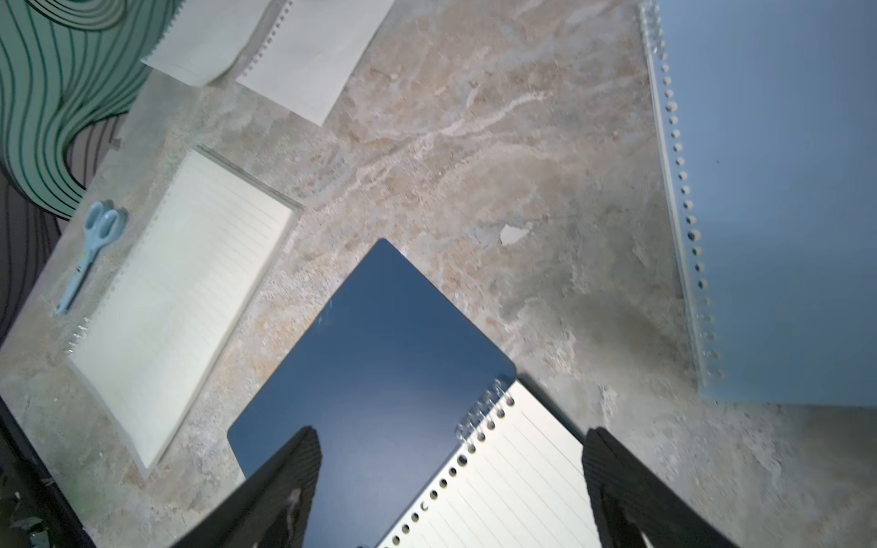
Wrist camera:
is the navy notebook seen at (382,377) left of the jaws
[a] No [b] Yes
[b]
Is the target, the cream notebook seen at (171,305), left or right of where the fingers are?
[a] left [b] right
[a]
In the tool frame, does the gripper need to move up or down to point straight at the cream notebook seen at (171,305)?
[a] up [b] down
[b]
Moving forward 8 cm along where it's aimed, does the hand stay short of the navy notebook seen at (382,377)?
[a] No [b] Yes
[b]
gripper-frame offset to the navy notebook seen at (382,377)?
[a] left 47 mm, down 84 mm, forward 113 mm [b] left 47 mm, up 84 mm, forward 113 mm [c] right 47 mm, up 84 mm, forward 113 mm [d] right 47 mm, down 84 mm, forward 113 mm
[a]
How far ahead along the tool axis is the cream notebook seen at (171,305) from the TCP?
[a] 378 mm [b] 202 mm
[b]
